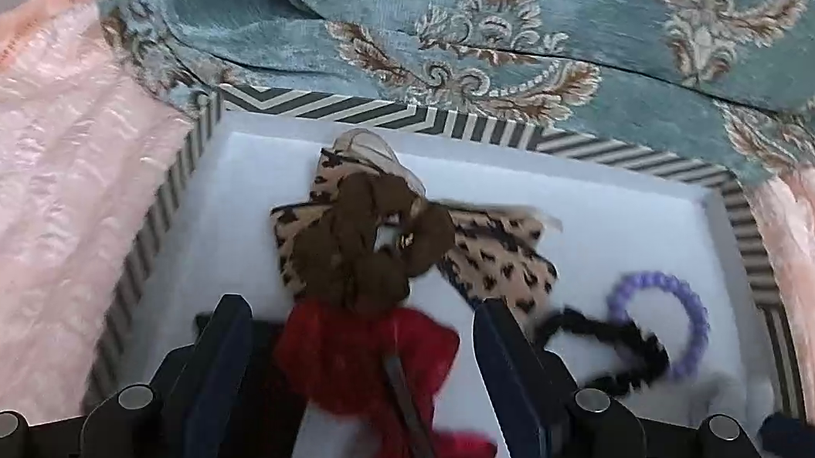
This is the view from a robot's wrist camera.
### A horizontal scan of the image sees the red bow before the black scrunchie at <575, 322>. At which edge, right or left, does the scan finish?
right

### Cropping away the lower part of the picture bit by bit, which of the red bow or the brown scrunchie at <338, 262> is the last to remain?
the brown scrunchie

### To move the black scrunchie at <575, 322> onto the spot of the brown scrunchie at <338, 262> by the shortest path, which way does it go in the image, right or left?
left

